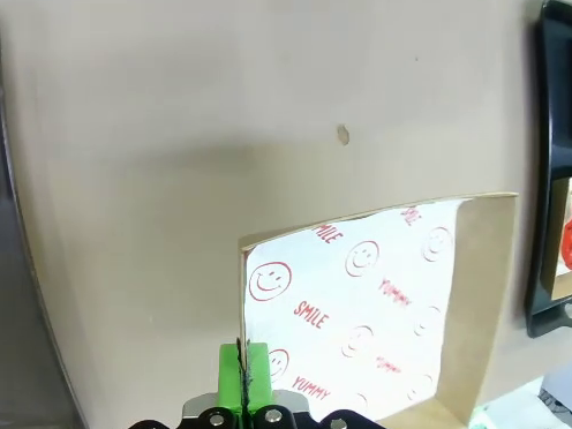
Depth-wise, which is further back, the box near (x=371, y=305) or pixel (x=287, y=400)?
the box near (x=371, y=305)

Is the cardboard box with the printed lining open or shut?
The cardboard box is open at the top.

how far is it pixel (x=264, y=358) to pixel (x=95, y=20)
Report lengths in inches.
around 10.5 inches

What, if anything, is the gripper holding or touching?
The green-tipped gripper is at the edge of a cardboard box and appears to be gripping its side wall.

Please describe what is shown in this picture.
A gripper with green tips is positioned at the edge of an open cardboard box lined with white paper bearing red smiley faces and the words "SMILE" and "YUMMY", on a pale surface with a black-framed object partly visible at the right.

